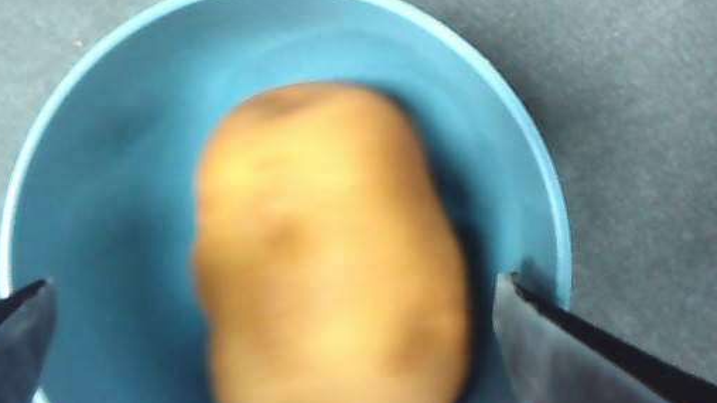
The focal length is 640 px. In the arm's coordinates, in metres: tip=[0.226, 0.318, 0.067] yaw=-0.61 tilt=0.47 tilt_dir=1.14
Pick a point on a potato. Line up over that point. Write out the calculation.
Potato: at (330, 272)
Spot straight below the gripper: (286, 294)
Gap right in the picture ≈ 0.009 m
Gap up in the picture ≈ 0.005 m
Picture right, in the arm's axes = (cos(yaw), sin(yaw)) = (cos(-0.61), sin(-0.61)) = (0.820, -0.573)
Picture up, in the arm's axes = (-sin(yaw), cos(yaw)) = (0.573, 0.820)
Move = gap right × picture right + gap up × picture up = 0.009 × (0.820, -0.573) + 0.005 × (0.573, 0.820) = (0.010, -0.001) m
Goal = tip + move = (0.226, 0.318) + (0.010, -0.001) = (0.236, 0.317) m
Length of the move = √(0.010² + (-0.001)²) = 0.010 m
Lined up before moving (within 0.02 m)? 0.010 < 0.02, so yes
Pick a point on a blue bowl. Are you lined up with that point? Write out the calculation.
Blue bowl: at (98, 217)
Spot straight below the gripper: (286, 294)
Gap right in the picture ≈ -0.052 m
Gap up in the picture ≈ 0.016 m
Picture right, in the arm's axes = (cos(yaw), sin(yaw)) = (cos(-0.61), sin(-0.61)) = (0.820, -0.573)
Picture up, in the arm's axes = (-sin(yaw), cos(yaw)) = (0.573, 0.820)
Move = gap right × picture right + gap up × picture up = -0.052 × (0.820, -0.573) + 0.016 × (0.573, 0.820) = (-0.033, 0.043) m
Goal = tip + move = (0.226, 0.318) + (-0.033, 0.043) = (0.193, 0.361) m
Length of the move = √((-0.033)² + 0.043²) = 0.054 m
Lined up (within 0.02 m)? 0.054 ≥ 0.02, so no
